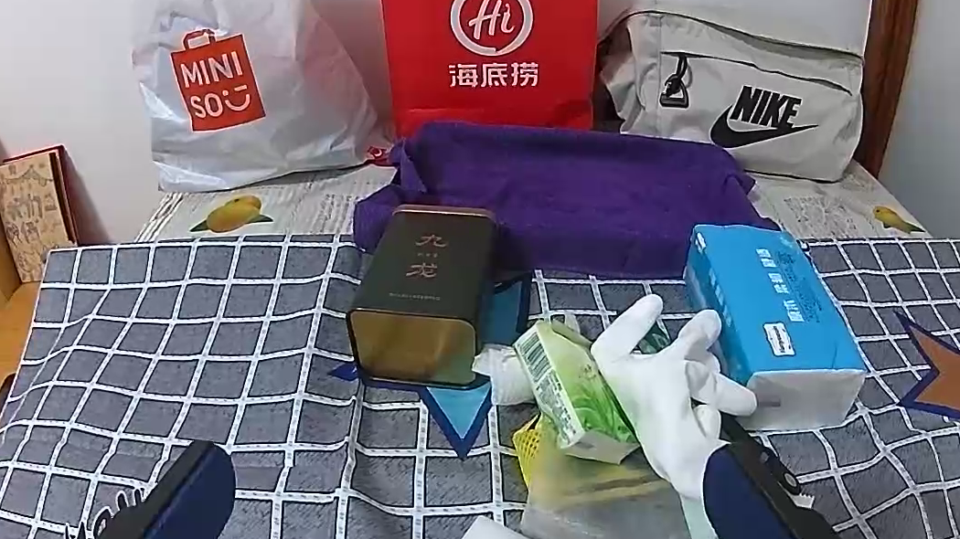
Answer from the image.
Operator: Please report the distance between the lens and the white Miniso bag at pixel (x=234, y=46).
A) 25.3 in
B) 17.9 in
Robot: B
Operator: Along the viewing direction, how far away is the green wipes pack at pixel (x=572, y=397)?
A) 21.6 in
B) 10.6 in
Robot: B
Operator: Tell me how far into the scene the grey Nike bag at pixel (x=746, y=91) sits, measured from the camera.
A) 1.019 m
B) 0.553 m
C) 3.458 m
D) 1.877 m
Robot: B
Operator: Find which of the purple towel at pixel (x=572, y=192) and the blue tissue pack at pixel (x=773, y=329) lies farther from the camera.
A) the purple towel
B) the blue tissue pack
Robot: A
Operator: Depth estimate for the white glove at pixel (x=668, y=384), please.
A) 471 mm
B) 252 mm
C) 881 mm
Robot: B
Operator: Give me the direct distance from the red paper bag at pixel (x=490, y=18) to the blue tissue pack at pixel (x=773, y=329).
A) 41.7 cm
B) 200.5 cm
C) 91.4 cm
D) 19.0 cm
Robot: A
